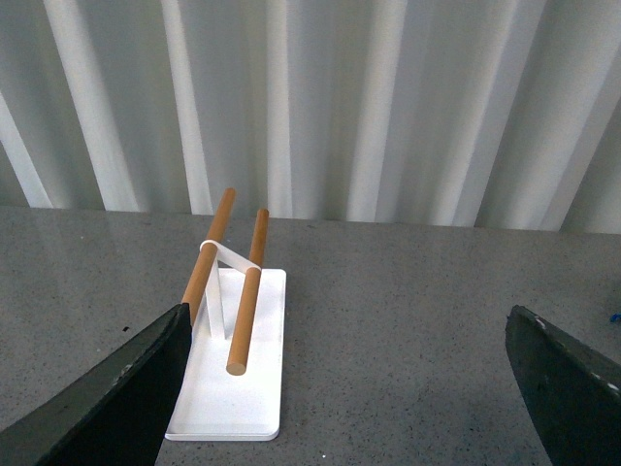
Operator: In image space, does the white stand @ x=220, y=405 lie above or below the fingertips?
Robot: below
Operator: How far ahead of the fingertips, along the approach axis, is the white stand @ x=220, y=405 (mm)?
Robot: 168 mm
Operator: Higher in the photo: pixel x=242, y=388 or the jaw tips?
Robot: the jaw tips
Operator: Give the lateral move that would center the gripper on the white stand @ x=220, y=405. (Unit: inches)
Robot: 3.8 in to the left
